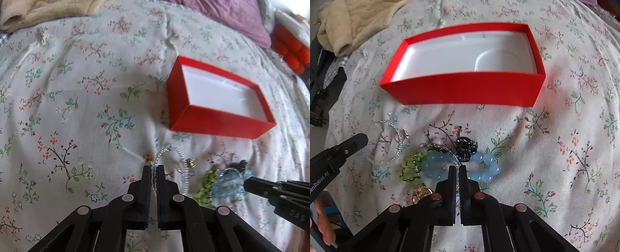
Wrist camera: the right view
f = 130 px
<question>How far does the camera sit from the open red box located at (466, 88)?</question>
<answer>13.0 centimetres</answer>
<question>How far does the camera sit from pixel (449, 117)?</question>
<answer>16.0 centimetres</answer>
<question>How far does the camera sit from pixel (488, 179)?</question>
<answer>12.9 centimetres</answer>
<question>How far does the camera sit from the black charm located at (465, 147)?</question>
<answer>13.2 centimetres</answer>
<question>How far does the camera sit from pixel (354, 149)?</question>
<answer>12.3 centimetres</answer>
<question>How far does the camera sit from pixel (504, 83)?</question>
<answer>11.3 centimetres</answer>
